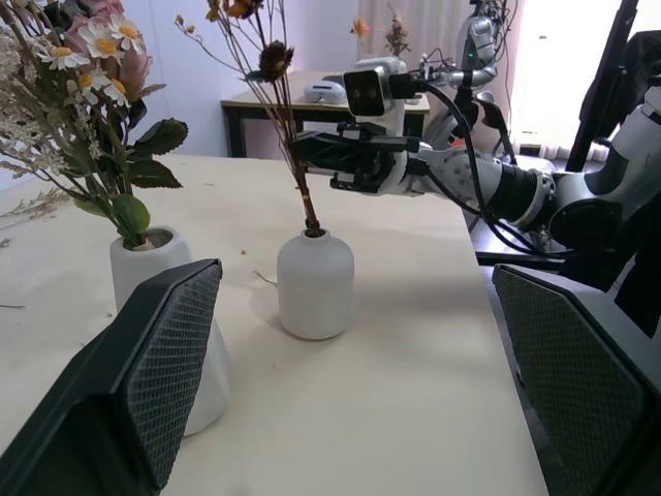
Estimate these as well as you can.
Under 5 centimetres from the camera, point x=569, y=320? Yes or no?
no
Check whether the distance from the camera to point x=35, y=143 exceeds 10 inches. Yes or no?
no
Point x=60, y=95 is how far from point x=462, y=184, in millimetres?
about 336 millimetres
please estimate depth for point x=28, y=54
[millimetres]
about 183 millimetres
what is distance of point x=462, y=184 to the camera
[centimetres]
about 40.6 centimetres
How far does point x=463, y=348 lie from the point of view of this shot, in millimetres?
about 374 millimetres
